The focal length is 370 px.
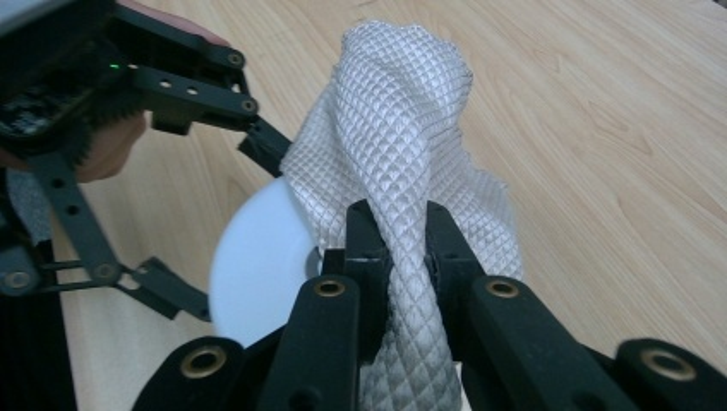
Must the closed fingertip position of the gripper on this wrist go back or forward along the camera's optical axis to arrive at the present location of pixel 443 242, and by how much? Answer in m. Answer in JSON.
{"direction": "back", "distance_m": 0.029}

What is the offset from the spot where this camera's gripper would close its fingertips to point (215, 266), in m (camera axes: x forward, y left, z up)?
(0.007, 0.056, -0.013)

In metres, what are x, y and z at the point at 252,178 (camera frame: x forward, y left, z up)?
(0.277, 0.082, 0.020)

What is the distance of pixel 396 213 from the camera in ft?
0.29

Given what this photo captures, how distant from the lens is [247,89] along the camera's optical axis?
174mm

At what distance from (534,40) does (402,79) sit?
294 millimetres

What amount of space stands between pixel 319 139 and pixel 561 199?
0.674 feet

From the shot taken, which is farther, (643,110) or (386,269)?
(643,110)

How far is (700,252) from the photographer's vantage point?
0.24 metres

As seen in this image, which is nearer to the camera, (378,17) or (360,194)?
(360,194)

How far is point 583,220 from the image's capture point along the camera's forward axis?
251 mm

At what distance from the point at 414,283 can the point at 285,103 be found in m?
0.27

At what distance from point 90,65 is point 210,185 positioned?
0.482 feet

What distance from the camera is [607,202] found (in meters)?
0.26

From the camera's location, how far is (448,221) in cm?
9.2

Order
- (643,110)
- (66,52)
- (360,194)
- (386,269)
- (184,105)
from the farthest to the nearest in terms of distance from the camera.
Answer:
(643,110) > (184,105) > (66,52) > (360,194) > (386,269)

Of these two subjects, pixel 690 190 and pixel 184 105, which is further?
pixel 690 190

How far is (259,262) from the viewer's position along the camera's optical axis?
0.12 meters

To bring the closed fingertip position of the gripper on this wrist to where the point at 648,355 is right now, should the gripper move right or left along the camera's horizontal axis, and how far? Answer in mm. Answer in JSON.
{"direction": "right", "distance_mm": 33}

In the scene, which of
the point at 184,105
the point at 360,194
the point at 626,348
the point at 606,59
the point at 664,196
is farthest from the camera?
the point at 606,59

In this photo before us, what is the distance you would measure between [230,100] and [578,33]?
0.33m

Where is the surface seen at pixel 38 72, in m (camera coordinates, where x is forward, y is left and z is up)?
(0.122, 0.106, 0.044)

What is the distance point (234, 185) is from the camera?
275 millimetres

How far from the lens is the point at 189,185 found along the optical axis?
10.90 inches

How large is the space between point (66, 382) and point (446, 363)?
1.129ft

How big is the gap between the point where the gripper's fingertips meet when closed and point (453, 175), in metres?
0.03

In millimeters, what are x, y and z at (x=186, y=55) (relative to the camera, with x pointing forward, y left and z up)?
(156, 74, 63)
